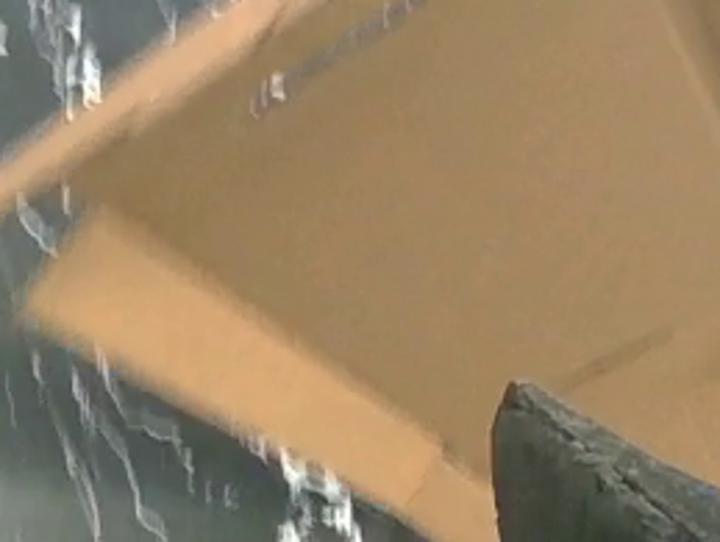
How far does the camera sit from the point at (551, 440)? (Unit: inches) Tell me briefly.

Estimated at 4.9 inches.

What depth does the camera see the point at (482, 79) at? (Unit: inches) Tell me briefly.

Looks like 9.6 inches.

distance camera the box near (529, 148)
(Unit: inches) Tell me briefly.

Roughly 10.6 inches.

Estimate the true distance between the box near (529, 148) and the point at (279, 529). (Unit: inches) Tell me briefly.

About 6.4 inches.

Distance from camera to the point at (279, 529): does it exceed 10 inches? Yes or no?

Yes.

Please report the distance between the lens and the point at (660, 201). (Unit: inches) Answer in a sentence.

Its depth is about 12.1 inches.

